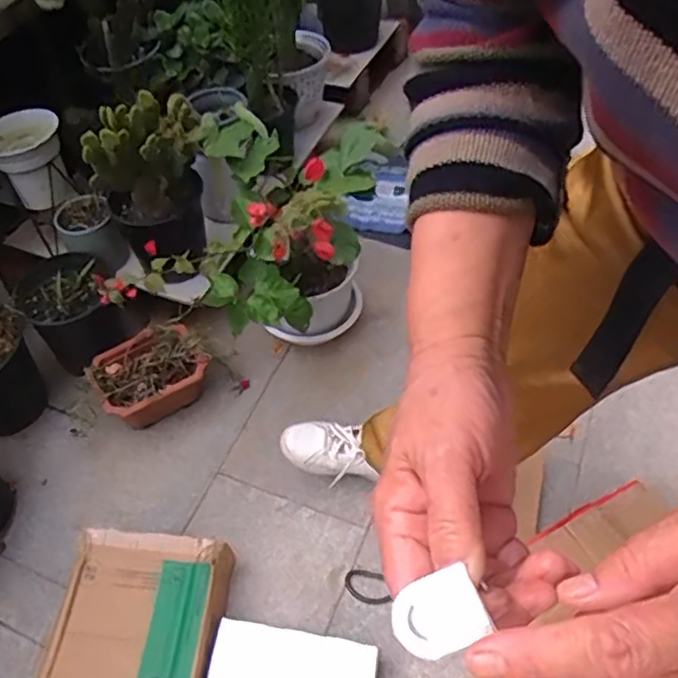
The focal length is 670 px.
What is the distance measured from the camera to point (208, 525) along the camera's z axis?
1.18m

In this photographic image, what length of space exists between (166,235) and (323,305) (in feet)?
1.15

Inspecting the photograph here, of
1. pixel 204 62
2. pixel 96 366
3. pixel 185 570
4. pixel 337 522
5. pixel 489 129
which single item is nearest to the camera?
pixel 489 129

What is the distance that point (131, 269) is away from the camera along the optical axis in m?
1.51

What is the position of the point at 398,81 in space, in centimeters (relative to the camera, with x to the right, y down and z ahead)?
(18.3, -81.9, 218.5)

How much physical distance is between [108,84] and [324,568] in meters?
1.20

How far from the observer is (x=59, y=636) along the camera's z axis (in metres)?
0.99

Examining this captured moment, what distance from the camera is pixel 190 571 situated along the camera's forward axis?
1030 millimetres

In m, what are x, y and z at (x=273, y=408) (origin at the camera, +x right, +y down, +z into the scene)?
(-0.137, 0.143, 1.364)

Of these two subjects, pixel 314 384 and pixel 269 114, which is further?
pixel 269 114

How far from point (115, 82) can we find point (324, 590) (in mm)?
1240

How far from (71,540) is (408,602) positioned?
1.09 m

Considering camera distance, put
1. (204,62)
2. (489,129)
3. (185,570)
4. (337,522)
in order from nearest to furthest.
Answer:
1. (489,129)
2. (185,570)
3. (337,522)
4. (204,62)

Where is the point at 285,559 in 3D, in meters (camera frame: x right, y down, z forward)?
(-0.093, 0.381, 1.134)

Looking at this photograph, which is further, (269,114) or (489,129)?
(269,114)

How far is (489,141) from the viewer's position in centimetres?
34.9

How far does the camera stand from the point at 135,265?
4.947 ft

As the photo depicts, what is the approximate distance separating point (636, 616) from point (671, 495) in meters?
1.10

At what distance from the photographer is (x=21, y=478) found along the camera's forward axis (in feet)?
4.11

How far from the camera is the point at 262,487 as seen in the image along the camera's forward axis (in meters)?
1.23

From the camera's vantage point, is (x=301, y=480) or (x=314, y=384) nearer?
(x=301, y=480)

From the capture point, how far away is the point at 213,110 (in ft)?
4.69

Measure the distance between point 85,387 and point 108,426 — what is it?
0.11 m
